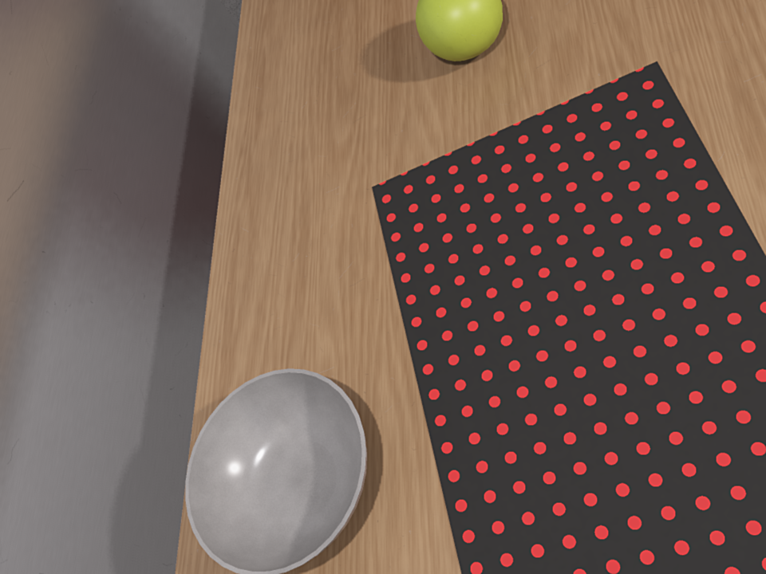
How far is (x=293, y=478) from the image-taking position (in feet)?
1.922

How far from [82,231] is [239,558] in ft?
1.272

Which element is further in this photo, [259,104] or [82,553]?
[259,104]

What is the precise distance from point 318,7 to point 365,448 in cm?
51.8

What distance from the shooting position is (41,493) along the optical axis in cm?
65.7

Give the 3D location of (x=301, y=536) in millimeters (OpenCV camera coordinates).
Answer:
(-60, 182, 559)

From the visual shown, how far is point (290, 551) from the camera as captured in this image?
546mm

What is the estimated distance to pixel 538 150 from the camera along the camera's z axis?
631 mm

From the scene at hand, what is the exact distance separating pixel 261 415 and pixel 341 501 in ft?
0.317

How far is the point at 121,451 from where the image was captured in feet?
2.478

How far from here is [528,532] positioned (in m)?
0.501

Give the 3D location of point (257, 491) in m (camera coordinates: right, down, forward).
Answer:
(-0.097, 0.158, 0.593)

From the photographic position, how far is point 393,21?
77.3 cm

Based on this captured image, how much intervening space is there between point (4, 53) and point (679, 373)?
0.648m

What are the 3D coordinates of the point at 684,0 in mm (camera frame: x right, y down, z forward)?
(250, -239, 639)

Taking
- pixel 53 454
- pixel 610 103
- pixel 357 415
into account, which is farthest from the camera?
pixel 53 454

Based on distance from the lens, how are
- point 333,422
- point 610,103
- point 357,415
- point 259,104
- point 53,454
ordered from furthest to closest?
point 259,104
point 53,454
point 610,103
point 333,422
point 357,415

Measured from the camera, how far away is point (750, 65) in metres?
0.586

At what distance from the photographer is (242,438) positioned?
60.2cm

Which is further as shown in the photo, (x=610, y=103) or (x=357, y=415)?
(x=610, y=103)

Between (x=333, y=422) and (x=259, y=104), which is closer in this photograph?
(x=333, y=422)

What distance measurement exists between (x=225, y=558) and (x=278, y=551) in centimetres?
3.8

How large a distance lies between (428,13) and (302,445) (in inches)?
14.93
